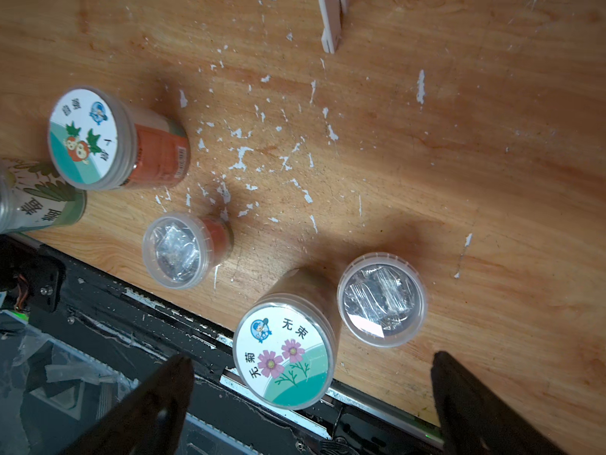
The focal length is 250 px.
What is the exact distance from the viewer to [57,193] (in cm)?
31.3

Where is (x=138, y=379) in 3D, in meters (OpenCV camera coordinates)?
(-0.224, 0.193, 0.357)

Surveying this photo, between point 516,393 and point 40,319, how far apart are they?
61.0 cm

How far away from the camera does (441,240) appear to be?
0.243 metres

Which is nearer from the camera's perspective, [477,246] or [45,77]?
[477,246]

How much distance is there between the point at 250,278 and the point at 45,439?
1.448 feet

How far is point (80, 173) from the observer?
0.230 meters

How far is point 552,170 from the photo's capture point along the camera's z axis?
8.42 inches

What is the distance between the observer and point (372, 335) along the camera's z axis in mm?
207

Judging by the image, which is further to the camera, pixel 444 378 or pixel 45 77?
pixel 45 77

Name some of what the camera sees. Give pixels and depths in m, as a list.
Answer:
- tomato-lid jar (89, 136): 0.224 m
- flower-lid jar (285, 350): 0.200 m
- leaf-label jar (12, 196): 0.274 m

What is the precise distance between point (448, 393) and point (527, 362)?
0.757ft

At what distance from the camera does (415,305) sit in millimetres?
196

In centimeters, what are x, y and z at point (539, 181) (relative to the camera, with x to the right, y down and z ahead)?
(20.8, -3.8, 21.7)

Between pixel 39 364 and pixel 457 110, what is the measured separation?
0.637 meters

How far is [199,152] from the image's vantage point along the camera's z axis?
29.5cm

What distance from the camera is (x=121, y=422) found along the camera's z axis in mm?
67

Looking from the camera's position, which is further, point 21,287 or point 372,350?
point 21,287
